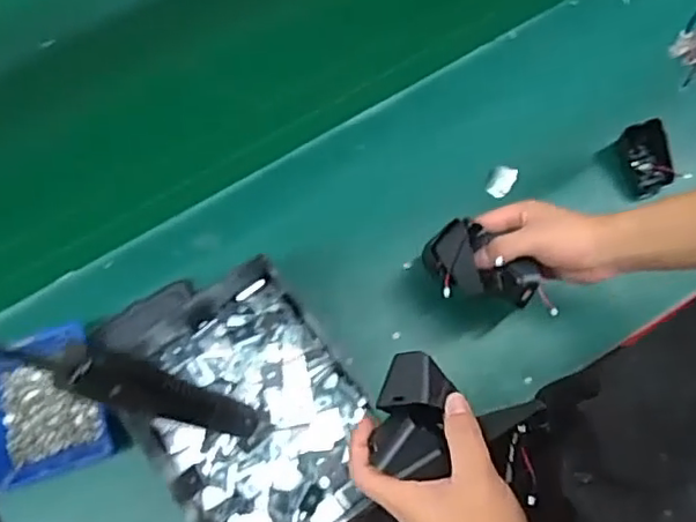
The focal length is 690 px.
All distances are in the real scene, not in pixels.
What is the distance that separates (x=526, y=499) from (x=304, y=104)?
0.504 metres

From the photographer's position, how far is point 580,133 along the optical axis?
800 millimetres

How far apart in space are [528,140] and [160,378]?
502 mm

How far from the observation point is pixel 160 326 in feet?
2.186

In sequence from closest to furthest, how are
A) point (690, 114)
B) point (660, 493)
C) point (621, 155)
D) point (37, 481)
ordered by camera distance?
point (660, 493) → point (37, 481) → point (621, 155) → point (690, 114)

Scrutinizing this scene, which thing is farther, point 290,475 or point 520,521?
point 290,475

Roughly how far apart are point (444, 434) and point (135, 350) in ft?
1.113

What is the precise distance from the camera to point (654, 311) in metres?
0.685

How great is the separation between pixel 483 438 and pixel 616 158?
0.418 metres

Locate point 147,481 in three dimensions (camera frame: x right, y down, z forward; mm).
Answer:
(-186, 205, 644)

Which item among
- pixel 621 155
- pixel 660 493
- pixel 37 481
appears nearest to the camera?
pixel 660 493

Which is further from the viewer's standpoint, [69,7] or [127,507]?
[69,7]

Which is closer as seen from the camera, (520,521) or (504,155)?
(520,521)

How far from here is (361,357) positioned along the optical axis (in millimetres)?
679

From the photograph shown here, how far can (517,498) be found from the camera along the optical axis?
17.42 inches

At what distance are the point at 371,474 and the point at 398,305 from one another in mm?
264

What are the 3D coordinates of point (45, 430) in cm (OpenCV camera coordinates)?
(-28.2, 15.8, 64.8)

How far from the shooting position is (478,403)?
67.2 centimetres

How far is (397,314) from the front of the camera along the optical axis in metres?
0.697

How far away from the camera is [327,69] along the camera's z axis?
0.794 metres

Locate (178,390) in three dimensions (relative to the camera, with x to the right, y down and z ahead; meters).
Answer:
(-0.129, 0.099, 0.530)

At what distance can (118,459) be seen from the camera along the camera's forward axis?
0.644m

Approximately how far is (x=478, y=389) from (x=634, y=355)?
245 mm
